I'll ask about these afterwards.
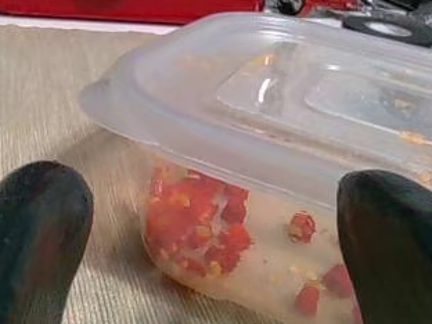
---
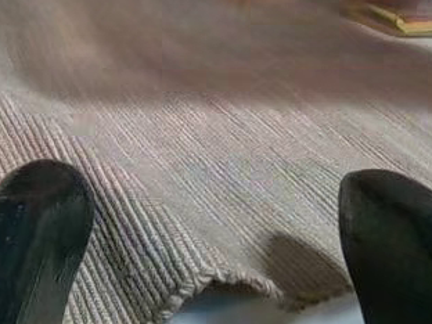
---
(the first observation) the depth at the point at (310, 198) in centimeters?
13.2 centimetres.

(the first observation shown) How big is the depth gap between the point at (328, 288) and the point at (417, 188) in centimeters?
6.3 centimetres, approximately.

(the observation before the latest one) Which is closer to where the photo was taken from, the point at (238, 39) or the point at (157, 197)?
That would be the point at (157, 197).

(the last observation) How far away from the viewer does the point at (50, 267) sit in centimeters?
The depth is 7.7 centimetres.

